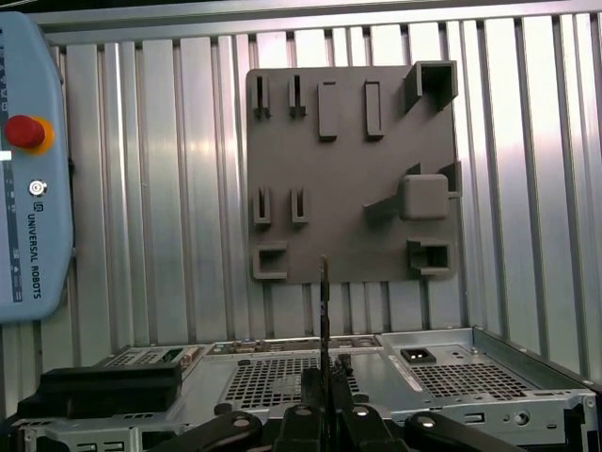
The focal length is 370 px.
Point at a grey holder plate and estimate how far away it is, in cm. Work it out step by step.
Position in the image: (354, 167)
Endpoints: (349, 68), (357, 281)
Span in pixels = sqrt((357 - 349)^2 + (281 - 68)^2) = 213 px
Actual span: about 21.3 cm
Depth = focal length * actual span / span in pixels = 370 * 21.3 / 213 = 37.0 cm
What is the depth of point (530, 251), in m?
0.38
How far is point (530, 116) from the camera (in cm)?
37.9
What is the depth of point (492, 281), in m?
0.38
